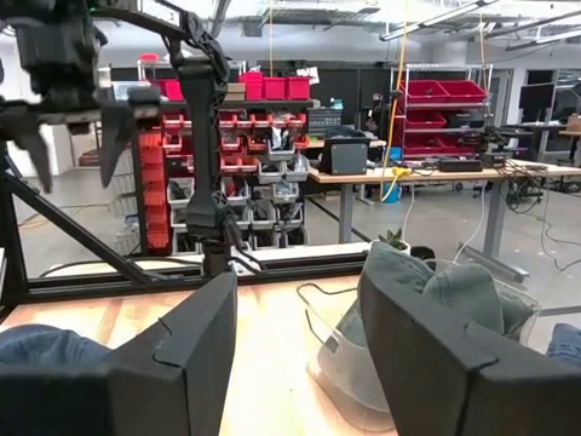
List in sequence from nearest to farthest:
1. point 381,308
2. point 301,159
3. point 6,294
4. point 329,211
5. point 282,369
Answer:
1. point 381,308
2. point 282,369
3. point 6,294
4. point 301,159
5. point 329,211

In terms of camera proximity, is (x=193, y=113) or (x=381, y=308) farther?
(x=193, y=113)

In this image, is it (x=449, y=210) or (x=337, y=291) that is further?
(x=449, y=210)

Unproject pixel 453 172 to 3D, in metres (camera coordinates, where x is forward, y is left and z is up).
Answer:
(2.605, -1.039, 0.291)

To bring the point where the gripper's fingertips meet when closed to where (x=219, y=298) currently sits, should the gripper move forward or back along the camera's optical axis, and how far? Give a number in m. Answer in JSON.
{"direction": "back", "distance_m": 0.026}

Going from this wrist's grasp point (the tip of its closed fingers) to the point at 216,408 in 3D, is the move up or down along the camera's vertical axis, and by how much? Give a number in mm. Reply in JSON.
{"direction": "down", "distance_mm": 20}

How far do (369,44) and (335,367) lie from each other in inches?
222.16

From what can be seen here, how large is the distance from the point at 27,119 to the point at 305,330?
17.92 inches

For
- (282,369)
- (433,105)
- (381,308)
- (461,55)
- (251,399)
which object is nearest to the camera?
(381,308)

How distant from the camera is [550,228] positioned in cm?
388.4

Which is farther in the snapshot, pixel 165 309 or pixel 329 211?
pixel 329 211

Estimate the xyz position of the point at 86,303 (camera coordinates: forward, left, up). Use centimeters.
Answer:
(65.8, 35.9, -15.0)

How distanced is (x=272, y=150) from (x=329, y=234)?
1.370 m

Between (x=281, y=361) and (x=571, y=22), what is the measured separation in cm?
674.1

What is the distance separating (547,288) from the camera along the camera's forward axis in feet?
8.784

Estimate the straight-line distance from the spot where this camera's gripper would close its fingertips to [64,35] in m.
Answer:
0.360

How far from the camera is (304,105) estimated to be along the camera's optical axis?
7.547 feet

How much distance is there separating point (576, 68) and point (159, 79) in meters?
5.549

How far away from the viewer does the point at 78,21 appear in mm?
345

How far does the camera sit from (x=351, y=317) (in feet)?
1.621

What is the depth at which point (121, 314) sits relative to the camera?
24.79 inches

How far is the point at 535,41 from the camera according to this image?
17.823 ft

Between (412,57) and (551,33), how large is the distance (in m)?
1.827

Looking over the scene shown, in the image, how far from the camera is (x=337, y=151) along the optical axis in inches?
95.94

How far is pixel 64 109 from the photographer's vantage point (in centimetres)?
37.0

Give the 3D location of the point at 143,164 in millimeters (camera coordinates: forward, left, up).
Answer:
(2533, 980, 358)

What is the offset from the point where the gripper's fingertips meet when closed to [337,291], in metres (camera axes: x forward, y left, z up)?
(0.610, -0.081, -0.114)
